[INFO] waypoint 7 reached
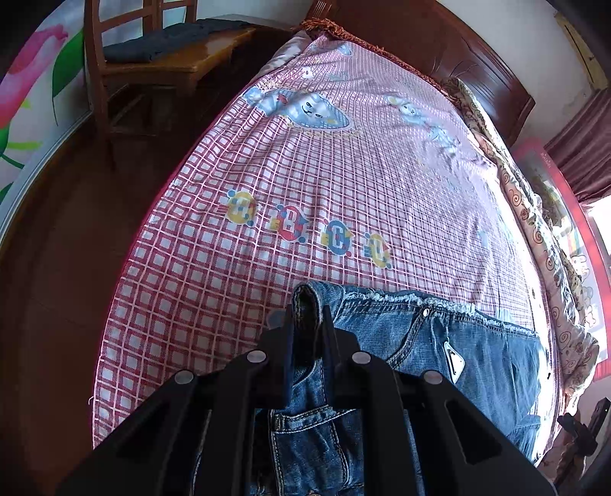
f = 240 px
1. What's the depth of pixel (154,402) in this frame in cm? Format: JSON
{"answer_cm": 5.2}
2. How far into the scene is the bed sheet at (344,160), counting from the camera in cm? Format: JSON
{"answer_cm": 28.2}
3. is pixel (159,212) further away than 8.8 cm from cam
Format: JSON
{"answer": true}
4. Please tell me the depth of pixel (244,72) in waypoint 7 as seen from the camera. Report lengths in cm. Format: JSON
{"answer_cm": 72.5}
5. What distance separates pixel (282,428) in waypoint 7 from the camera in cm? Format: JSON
{"answer_cm": 11.6}
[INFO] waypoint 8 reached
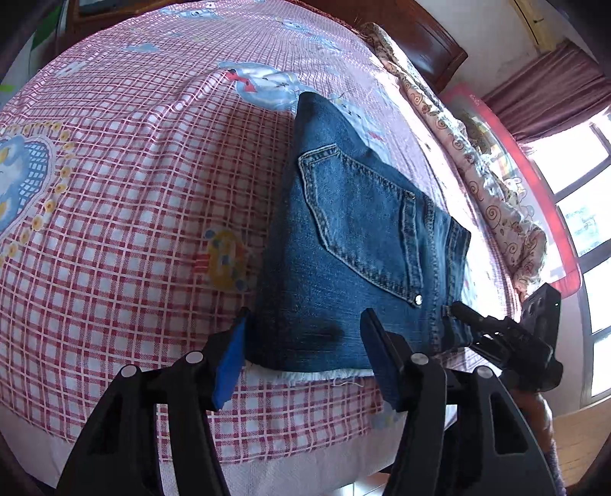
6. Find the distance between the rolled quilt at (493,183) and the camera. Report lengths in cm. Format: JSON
{"answer_cm": 57.3}
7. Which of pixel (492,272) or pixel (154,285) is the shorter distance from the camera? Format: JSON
{"answer": "pixel (154,285)"}
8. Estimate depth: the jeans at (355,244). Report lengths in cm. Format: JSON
{"answer_cm": 14.9}
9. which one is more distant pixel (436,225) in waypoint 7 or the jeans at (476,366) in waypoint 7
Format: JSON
{"answer": "pixel (436,225) in waypoint 7"}
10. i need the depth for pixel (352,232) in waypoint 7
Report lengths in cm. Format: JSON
{"answer_cm": 23.2}
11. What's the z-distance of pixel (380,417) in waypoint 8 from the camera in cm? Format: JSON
{"answer_cm": 15.2}
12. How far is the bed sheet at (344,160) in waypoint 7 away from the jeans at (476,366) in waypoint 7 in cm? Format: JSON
{"answer_cm": 30.8}
